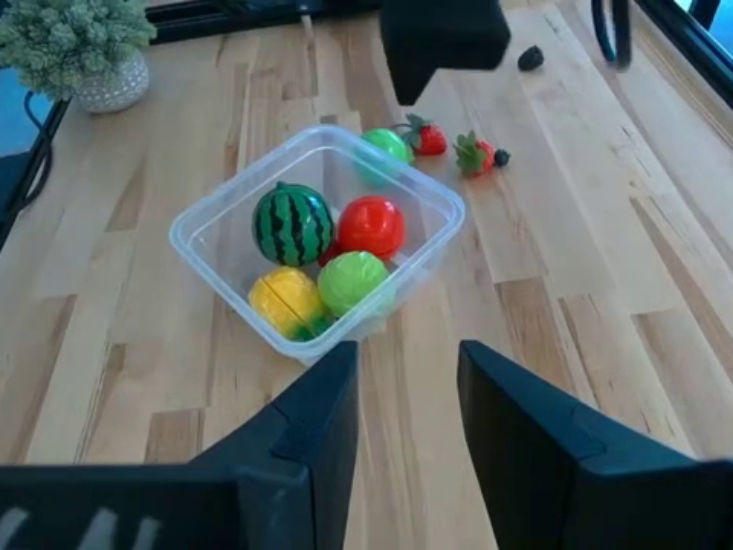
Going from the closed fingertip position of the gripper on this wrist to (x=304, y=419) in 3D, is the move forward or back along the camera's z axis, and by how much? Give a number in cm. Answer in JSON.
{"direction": "back", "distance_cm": 3.8}

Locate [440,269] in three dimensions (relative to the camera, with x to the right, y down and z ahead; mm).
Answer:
(61, -4, 415)

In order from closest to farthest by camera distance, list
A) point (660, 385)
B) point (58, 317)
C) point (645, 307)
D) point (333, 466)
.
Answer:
1. point (333, 466)
2. point (660, 385)
3. point (645, 307)
4. point (58, 317)

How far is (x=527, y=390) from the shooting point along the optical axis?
0.080 meters

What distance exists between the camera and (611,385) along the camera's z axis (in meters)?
0.341

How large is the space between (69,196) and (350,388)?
0.553 meters

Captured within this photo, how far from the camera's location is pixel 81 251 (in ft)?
1.569

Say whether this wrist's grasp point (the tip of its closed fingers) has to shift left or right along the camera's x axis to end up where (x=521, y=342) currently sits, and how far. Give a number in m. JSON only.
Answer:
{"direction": "right", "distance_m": 0.102}

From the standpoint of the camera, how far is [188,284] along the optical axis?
0.437 m

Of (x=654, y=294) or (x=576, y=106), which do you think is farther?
(x=576, y=106)

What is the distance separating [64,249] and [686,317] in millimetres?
539

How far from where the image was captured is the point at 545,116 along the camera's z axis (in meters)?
0.519

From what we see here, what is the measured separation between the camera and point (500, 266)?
1.344 feet

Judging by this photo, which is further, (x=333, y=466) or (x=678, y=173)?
(x=678, y=173)

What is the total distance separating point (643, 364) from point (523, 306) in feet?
0.297

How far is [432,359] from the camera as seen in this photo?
0.366 metres

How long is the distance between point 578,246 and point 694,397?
141mm

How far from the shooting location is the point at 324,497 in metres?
0.069

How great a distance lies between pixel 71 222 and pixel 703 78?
0.676 m

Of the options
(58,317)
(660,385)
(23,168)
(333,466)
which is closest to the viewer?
(333,466)

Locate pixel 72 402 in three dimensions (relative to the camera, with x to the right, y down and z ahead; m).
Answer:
(-0.221, 0.096, 0.378)

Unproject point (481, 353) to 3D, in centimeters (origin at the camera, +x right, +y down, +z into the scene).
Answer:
(2.3, 1.6, 10.0)

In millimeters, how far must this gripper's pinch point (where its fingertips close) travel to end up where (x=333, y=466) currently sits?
39

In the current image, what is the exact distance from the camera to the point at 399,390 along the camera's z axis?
354mm

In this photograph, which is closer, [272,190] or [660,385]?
[660,385]

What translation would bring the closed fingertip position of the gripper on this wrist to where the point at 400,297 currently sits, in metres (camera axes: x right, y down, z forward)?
(0.015, -0.002, 0.273)

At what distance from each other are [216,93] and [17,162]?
238mm
